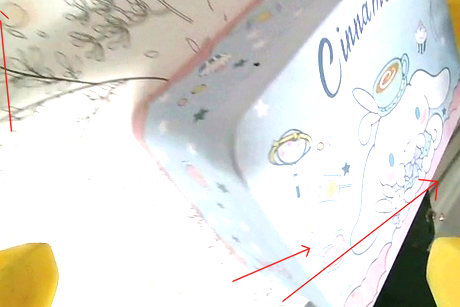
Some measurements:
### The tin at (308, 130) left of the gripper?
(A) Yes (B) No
(B) No

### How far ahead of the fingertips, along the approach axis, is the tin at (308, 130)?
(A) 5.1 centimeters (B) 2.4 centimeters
(A) 5.1 centimeters

